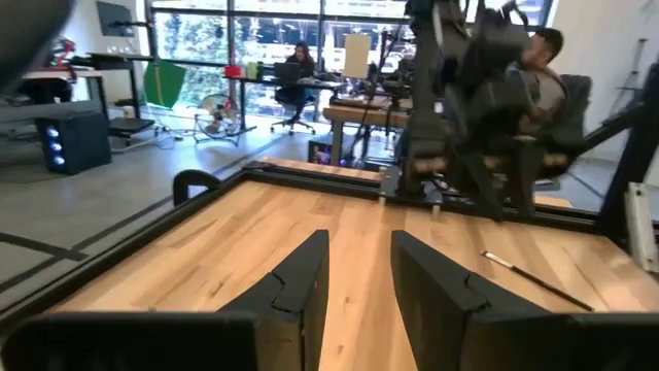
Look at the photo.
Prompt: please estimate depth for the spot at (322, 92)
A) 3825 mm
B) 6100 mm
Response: A

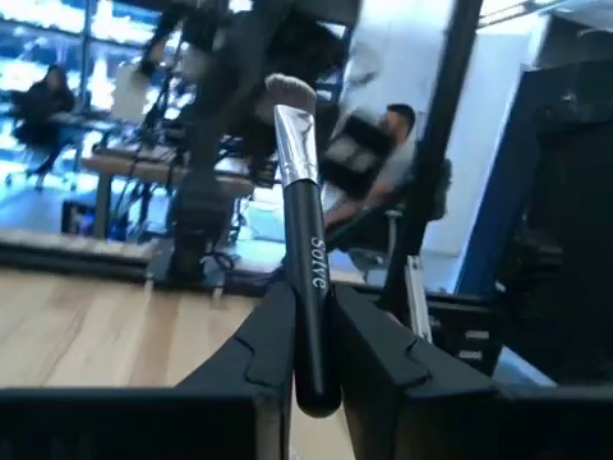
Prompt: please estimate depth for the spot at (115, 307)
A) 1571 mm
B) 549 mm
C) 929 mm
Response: B

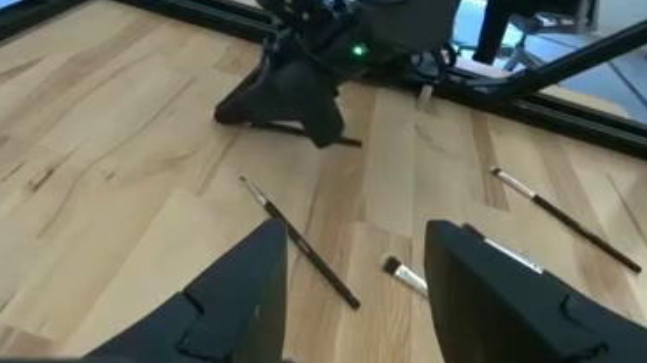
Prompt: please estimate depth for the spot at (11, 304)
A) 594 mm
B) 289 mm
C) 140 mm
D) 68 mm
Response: B

